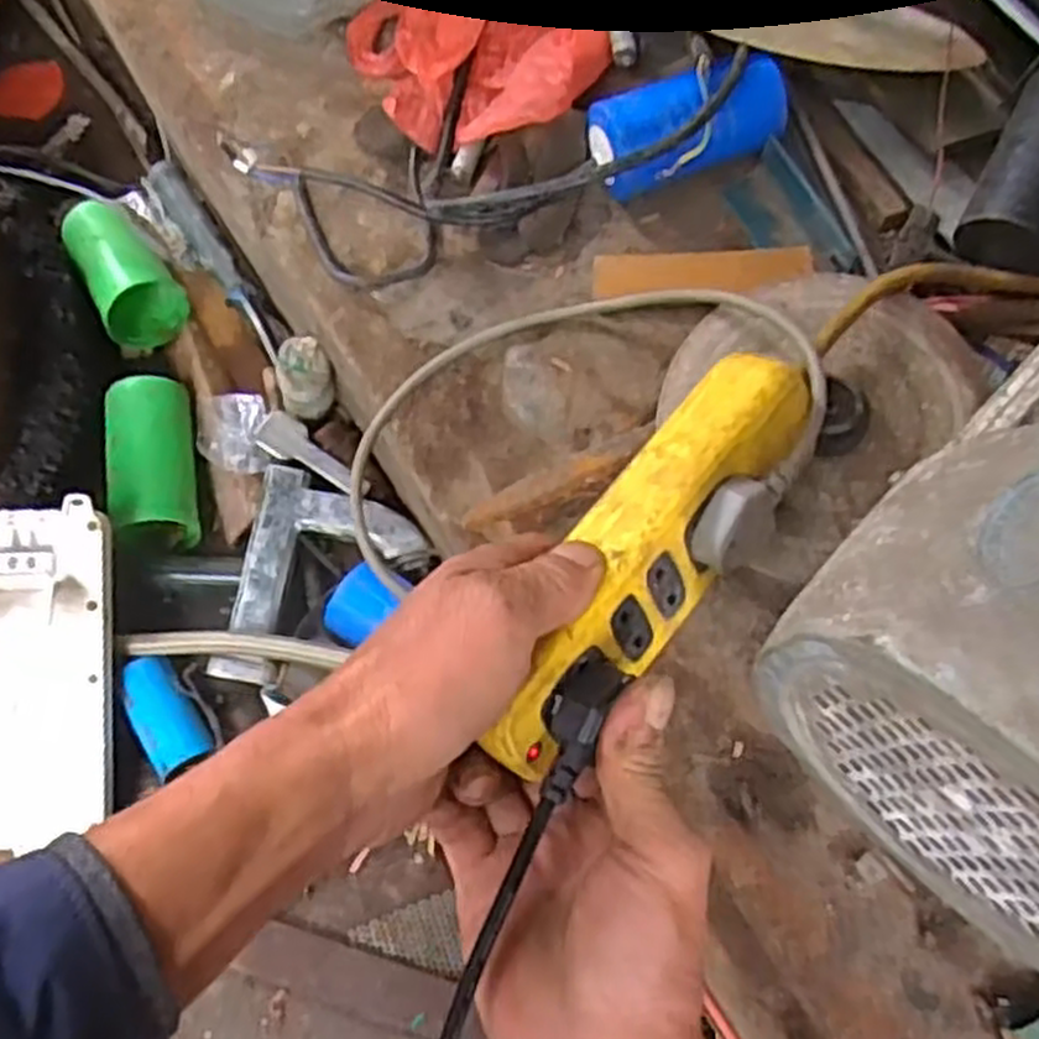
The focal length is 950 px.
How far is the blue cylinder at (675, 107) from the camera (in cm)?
49.8
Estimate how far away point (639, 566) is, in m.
0.343
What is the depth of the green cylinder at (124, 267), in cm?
68.1
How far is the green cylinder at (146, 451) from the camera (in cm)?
63.3
